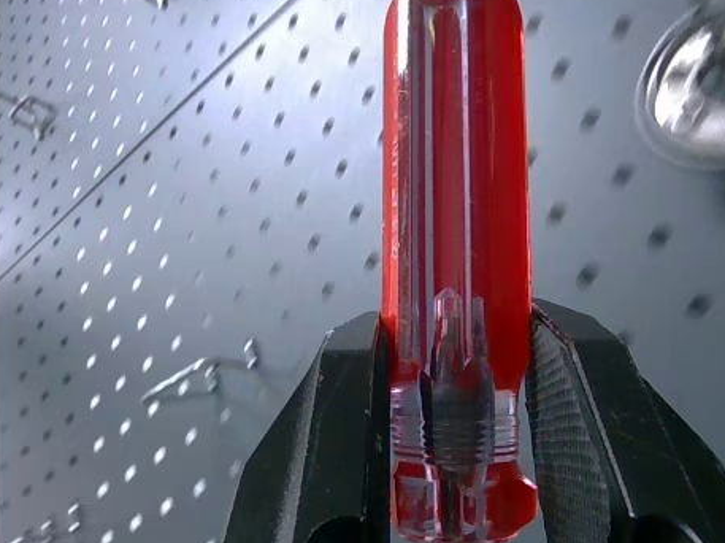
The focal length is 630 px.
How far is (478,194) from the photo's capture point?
0.306 ft

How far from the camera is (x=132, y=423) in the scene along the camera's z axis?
0.31m

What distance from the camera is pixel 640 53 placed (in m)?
0.19

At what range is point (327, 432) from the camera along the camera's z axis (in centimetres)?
6.9

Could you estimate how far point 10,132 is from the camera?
0.49m

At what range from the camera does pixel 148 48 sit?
38.8cm

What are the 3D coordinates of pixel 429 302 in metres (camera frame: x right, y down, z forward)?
(0.010, 0.005, 0.093)

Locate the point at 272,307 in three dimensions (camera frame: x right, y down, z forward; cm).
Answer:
(-3.8, 1.5, 26.9)

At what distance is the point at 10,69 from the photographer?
0.52 m

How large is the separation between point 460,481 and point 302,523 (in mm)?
37

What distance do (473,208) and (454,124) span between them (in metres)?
0.01

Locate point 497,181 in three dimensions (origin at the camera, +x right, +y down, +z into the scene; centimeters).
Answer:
(2.0, -1.4, 9.4)

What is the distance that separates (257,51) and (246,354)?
0.507ft

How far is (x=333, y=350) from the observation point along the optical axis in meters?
0.08

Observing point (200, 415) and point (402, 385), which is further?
point (200, 415)

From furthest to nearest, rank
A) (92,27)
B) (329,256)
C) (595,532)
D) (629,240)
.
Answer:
(92,27) → (329,256) → (629,240) → (595,532)

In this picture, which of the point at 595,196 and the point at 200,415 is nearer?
the point at 595,196

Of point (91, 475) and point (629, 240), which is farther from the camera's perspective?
point (91, 475)

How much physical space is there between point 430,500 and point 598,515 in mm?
34

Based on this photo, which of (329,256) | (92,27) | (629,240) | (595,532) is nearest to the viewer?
(595,532)

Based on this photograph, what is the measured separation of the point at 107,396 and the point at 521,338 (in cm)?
29.0

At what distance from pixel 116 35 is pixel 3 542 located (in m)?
0.31

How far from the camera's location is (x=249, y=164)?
0.986ft
